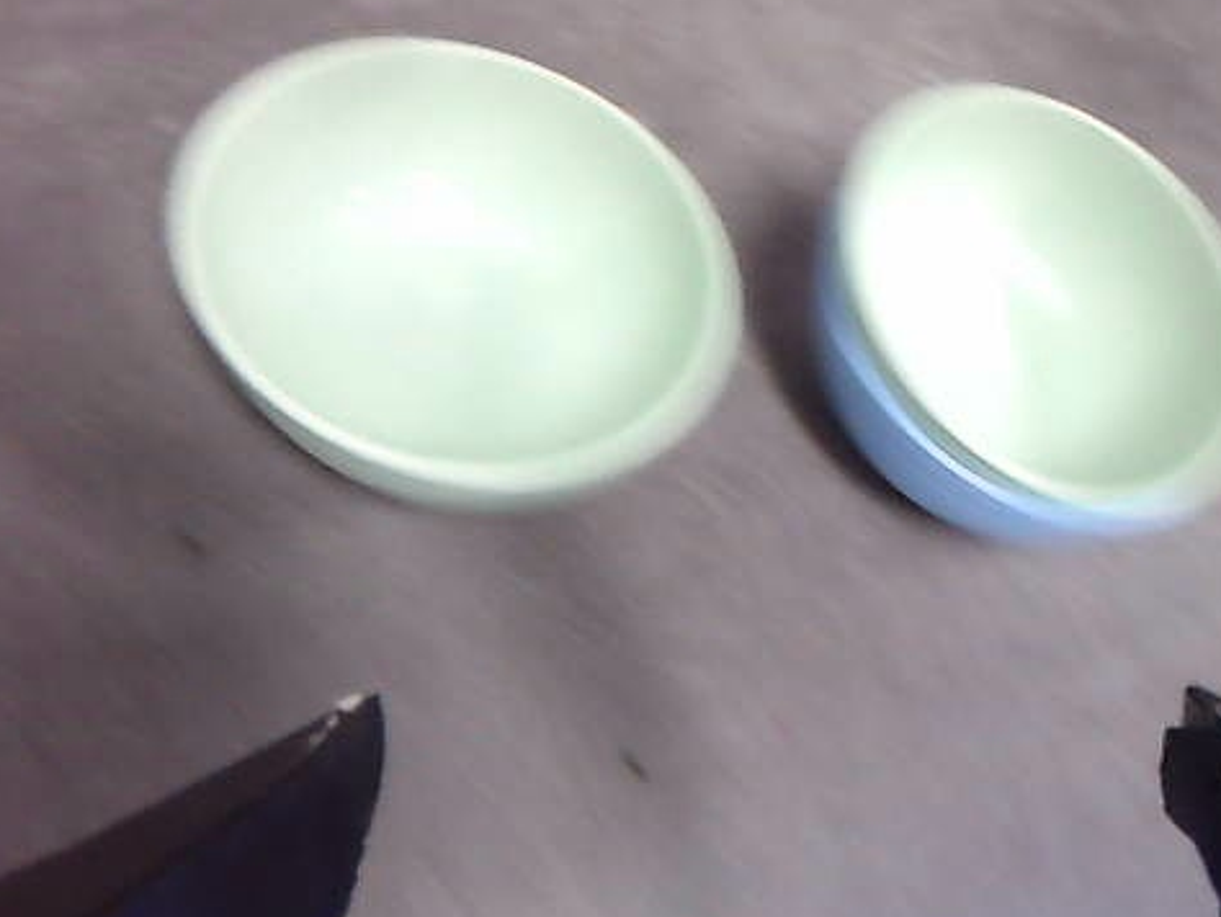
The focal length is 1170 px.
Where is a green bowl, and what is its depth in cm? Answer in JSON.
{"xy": [462, 276], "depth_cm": 35.9}
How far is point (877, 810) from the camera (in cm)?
33.2
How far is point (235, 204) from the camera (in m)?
0.304
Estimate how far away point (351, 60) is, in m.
0.320
